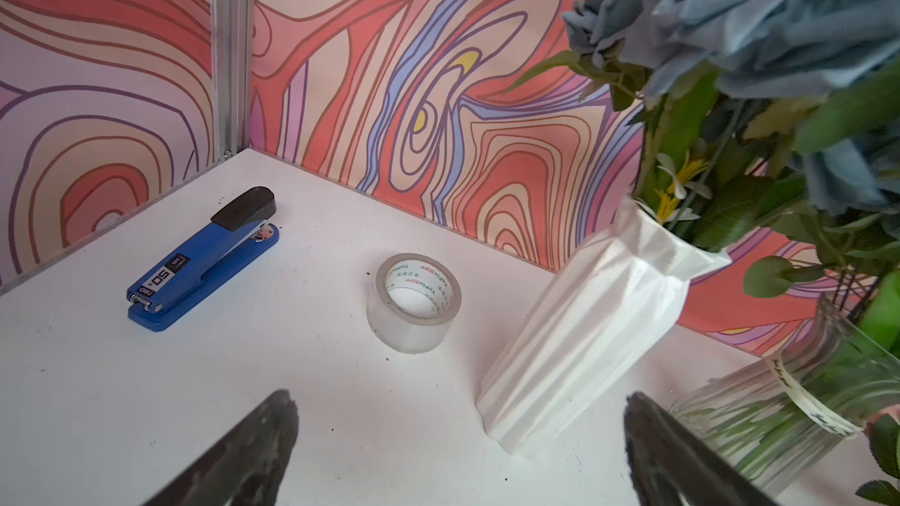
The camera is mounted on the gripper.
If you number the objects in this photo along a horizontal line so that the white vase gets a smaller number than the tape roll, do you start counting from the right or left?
right

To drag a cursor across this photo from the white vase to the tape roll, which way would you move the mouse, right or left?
left

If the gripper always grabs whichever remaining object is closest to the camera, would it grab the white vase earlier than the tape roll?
yes

